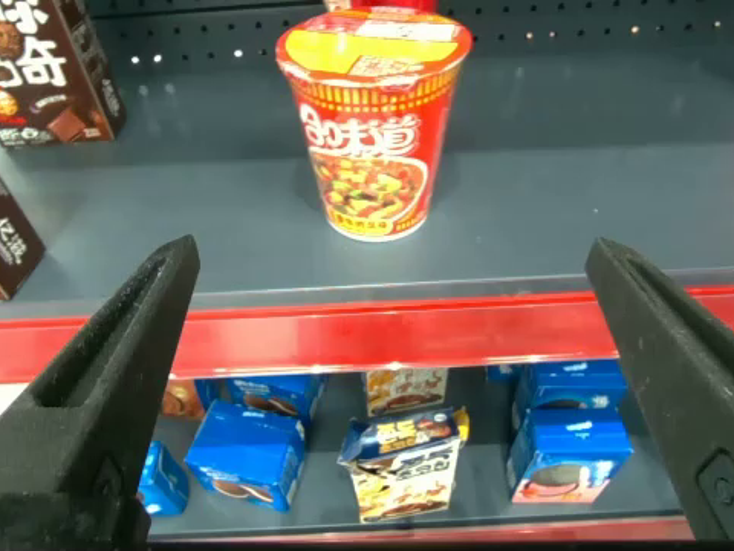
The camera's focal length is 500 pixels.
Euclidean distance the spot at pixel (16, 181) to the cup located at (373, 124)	274 mm.
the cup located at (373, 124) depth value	232 mm.
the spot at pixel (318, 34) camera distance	246 mm.
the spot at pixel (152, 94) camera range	431 mm.
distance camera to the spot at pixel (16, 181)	348 mm.
